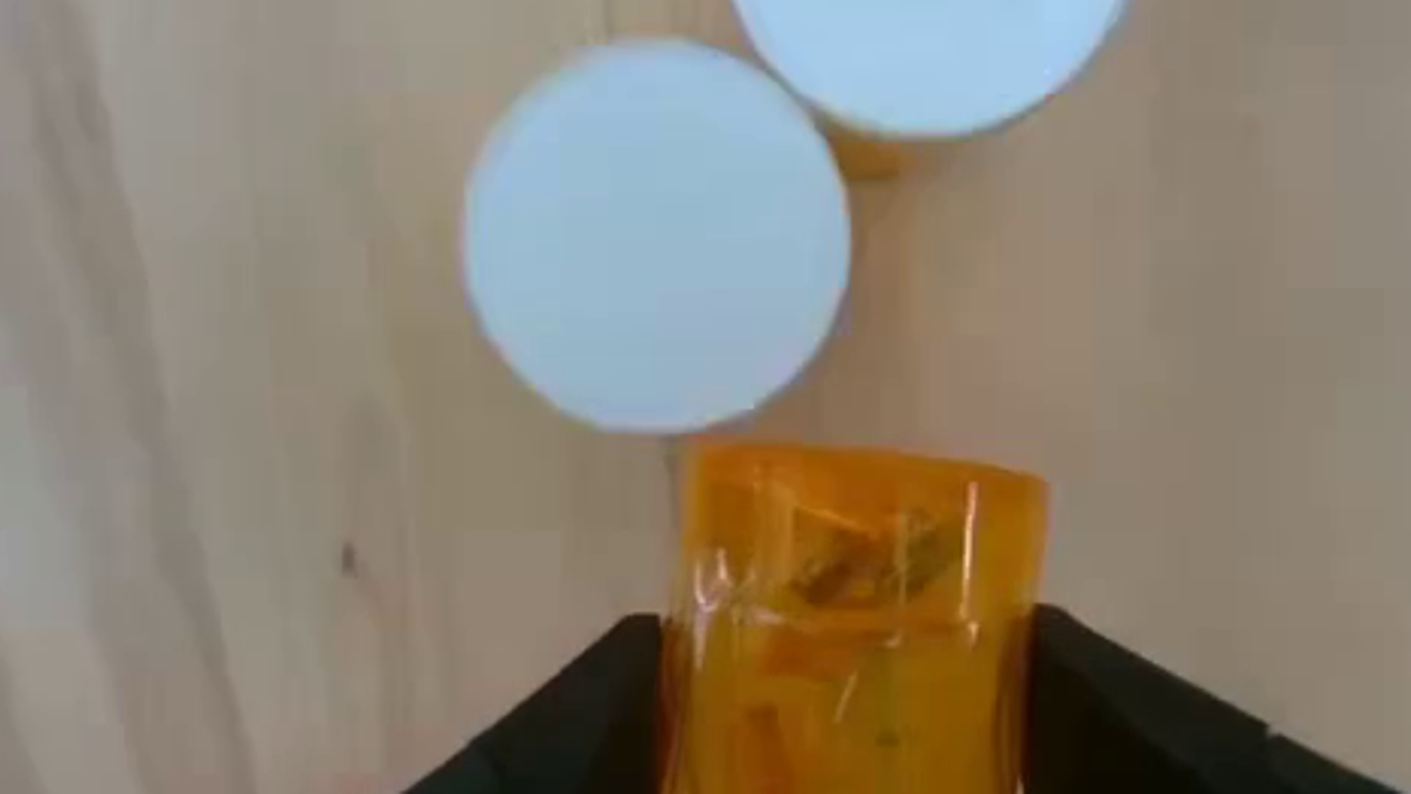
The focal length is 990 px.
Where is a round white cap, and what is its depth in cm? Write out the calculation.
Location: (655, 201)
Edge pixels: (520, 100), (794, 375)
Apparent size = sqrt((794 - 520)**2 + (375 - 100)**2) = 388 px
Physical size ~ 4.2 cm
Distance = focal length * physical size / apparent size = 990 * 4.2 / 388 = 10.7 cm
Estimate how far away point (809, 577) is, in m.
0.10
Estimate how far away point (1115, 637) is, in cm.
18.1
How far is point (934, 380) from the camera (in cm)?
17.5
